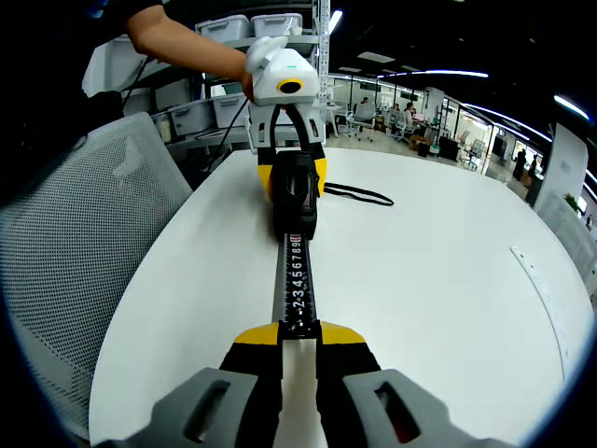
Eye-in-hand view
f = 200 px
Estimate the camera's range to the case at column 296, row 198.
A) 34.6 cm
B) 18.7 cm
B

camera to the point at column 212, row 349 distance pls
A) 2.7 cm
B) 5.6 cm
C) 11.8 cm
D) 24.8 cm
C

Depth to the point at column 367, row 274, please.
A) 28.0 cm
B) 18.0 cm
B

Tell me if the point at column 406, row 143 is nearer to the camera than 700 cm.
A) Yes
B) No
A

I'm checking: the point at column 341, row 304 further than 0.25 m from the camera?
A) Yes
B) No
B

